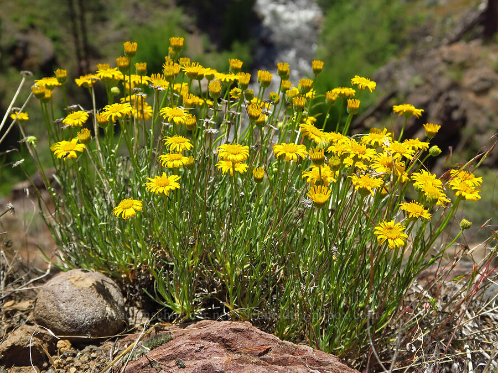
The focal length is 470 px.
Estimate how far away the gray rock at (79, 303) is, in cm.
36.9
